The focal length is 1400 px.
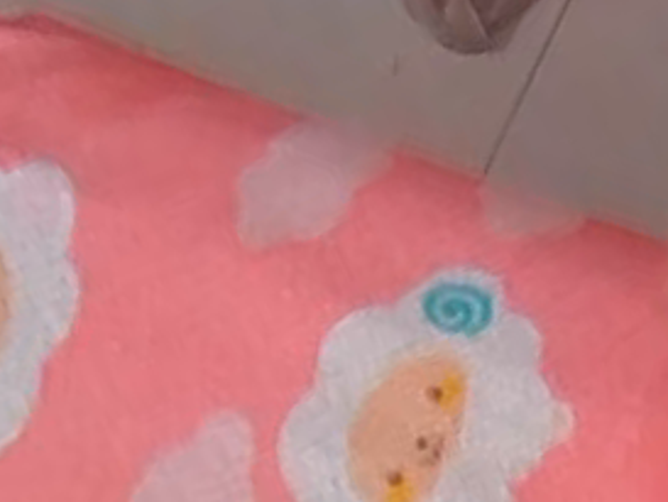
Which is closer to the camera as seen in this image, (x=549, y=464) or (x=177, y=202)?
(x=549, y=464)

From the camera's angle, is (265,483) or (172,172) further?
(172,172)

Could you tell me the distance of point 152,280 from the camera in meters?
0.628

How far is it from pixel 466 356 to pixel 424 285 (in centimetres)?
3.9

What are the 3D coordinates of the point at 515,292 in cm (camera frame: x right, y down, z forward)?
(7.8, 1.8, 59.7)

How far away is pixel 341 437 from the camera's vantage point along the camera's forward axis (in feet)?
1.916

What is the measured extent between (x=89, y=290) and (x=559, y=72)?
689mm

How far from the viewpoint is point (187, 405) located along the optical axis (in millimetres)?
600

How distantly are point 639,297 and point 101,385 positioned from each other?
23.2 cm

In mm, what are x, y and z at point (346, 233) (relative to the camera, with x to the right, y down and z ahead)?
(6, -7, 624)

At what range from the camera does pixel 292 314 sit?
61.1 centimetres

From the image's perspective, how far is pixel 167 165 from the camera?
2.154 ft

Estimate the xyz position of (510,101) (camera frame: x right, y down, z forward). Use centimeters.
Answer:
(15.3, -13.0, 121.5)

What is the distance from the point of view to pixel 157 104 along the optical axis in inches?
26.76

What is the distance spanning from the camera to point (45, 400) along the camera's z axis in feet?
2.005

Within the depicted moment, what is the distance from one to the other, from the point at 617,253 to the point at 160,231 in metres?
0.204

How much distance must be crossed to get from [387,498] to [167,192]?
0.581ft

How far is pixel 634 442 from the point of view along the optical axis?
56.1 centimetres

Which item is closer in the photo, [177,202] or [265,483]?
[265,483]

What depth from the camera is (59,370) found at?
24.24 inches

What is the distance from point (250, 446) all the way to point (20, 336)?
0.373 feet
